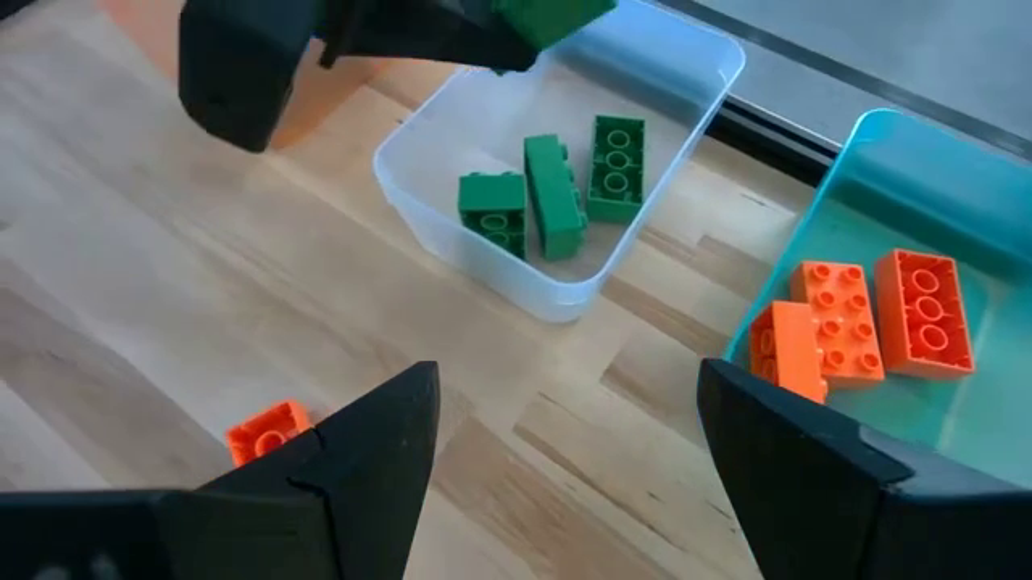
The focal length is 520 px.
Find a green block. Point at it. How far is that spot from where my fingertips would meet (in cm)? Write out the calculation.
Where the fingertips would meet: pixel (575, 380), depth ≈ 10.9 cm
Green block: pixel (618, 150), depth ≈ 31.2 cm
Forward = object depth - fingertip depth = 31.2 - 10.9 = 20.3 cm
Right of the fingertips ≈ 4.6 cm
Down from the fingertips ≈ -10.3 cm
Straight-line distance = √(forward² + right² + down²) = √(20.3² + 4.6² + (-10.3)²) = 23.2 cm
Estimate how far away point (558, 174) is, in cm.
28.7
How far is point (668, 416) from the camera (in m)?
0.267
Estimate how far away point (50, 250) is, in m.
0.304
